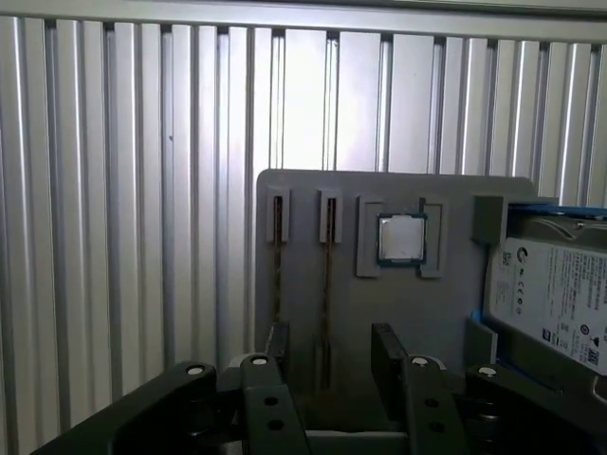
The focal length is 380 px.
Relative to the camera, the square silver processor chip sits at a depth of 26.4 cm.
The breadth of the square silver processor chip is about 3.3 cm.
